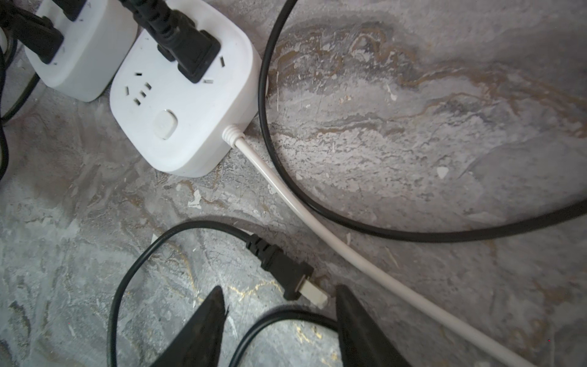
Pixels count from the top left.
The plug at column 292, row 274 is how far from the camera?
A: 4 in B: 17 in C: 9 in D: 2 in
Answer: A
